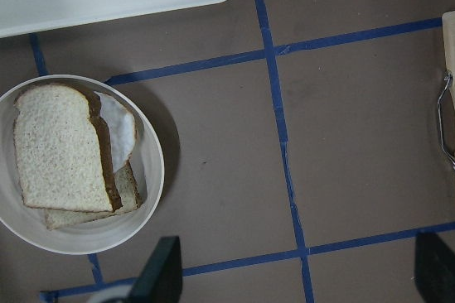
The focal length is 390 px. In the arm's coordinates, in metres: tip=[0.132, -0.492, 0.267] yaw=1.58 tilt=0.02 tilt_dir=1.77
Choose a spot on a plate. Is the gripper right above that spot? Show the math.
Plate: at (96, 236)
Spot straight below the gripper: (273, 129)
Gap right in the picture ≈ -0.203 m
Gap up in the picture ≈ -0.114 m
Picture right, in the arm's axes = (cos(yaw), sin(yaw)) = (cos(1.58), sin(1.58)) = (-0.009, 1.000)
Picture up, in the arm's axes = (-sin(yaw), cos(yaw)) = (-1.000, -0.009)
Move = gap right × picture right + gap up × picture up = -0.203 × (-0.009, 1.000) + (-0.114) × (-1.000, -0.009) = (0.116, -0.202) m
New position = tip + move = (0.132, -0.492) + (0.116, -0.202) = (0.248, -0.694) m
Distance to move = √(0.116² + (-0.202)²) = 0.233 m
Lined up (within 0.02 m)? 0.233 ≥ 0.02, so no
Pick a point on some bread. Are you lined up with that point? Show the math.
Bread: at (61, 132)
Spot straight below the gripper: (273, 129)
Gap right in the picture ≈ -0.214 m
Gap up in the picture ≈ 0.011 m
Picture right, in the arm's axes = (cos(yaw), sin(yaw)) = (cos(1.58), sin(1.58)) = (-0.009, 1.000)
Picture up, in the arm's axes = (-sin(yaw), cos(yaw)) = (-1.000, -0.009)
Move = gap right × picture right + gap up × picture up = -0.214 × (-0.009, 1.000) + 0.011 × (-1.000, -0.009) = (-0.009, -0.214) m
New position = tip + move = (0.132, -0.492) + (-0.009, -0.214) = (0.123, -0.706) m
Distance to move = √((-0.009)² + (-0.214)²) = 0.214 m
Lined up (within 0.02 m)? 0.214 ≥ 0.02, so no
